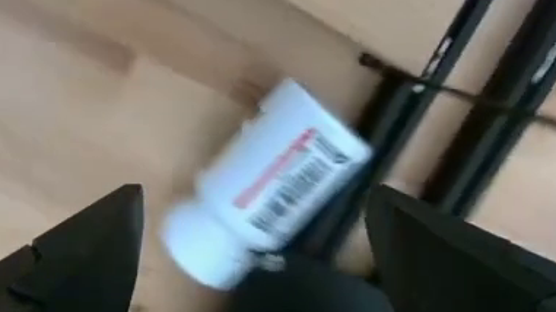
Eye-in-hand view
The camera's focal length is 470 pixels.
Next: pixel (240, 26) or pixel (186, 296), which is closer to the camera?
Answer:
pixel (240, 26)
So how far is pixel (240, 26) from pixel (35, 75) (inches)? Write numbers in words.
Answer:
four inches
4.9 inches — is pixel (202, 277) closer than that to the camera?
Answer:
no
Estimate the distance from the camera to pixel (35, 75). (in inches) Write numbers in words.
Answer:
eight inches
how far away is pixel (202, 277) from pixel (273, 37)
(in inches) Write numbers in words.
Answer:
five inches
